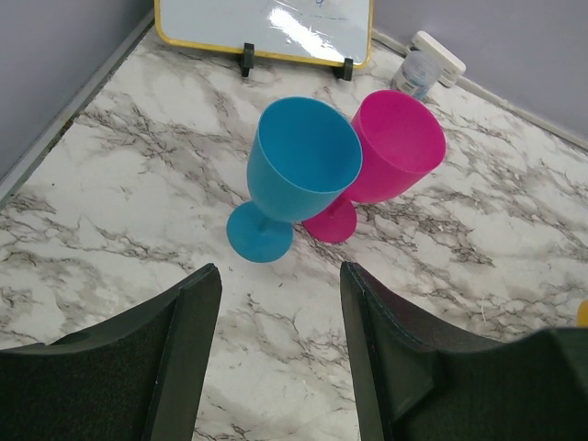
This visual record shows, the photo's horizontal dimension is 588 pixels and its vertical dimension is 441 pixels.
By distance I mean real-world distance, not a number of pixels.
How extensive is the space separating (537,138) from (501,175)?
151 mm

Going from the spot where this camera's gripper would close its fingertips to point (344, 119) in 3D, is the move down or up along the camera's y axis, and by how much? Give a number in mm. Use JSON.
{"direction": "up", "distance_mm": 101}

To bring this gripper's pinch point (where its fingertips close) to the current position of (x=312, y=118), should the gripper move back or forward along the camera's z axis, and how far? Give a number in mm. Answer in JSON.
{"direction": "forward", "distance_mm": 141}

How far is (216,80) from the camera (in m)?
0.470

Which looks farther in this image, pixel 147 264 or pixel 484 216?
pixel 484 216

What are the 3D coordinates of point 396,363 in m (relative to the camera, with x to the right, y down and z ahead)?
(0.020, 0.027, 0.071)

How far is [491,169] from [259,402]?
1.594 ft

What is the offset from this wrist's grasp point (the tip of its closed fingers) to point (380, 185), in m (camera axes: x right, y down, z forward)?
(0.077, -0.052, 0.154)

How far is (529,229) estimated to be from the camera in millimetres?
536

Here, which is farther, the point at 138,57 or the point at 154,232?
the point at 138,57

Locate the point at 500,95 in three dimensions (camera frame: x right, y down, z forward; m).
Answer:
(0.377, -0.242, 0.662)

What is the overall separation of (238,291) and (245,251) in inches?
1.72

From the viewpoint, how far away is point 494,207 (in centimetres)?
53.3

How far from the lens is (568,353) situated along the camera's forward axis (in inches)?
1.27

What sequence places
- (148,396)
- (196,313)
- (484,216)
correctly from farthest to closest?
1. (484,216)
2. (196,313)
3. (148,396)

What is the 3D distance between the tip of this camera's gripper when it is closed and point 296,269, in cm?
24.9

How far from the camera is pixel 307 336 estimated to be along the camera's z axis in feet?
1.215

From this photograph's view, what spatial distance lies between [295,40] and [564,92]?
0.496 m

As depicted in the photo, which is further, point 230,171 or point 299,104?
point 230,171

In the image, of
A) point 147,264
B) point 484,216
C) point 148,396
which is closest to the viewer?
point 148,396

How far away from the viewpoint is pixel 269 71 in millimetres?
506

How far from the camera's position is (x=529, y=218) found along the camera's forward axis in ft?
1.790

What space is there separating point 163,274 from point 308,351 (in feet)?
0.536

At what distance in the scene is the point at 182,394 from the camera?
0.097 metres

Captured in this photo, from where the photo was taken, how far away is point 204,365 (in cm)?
12.0

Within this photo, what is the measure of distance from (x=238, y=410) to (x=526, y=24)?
2.220ft

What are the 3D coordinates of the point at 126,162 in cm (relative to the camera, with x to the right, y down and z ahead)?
(-18.5, -6.8, 38.8)
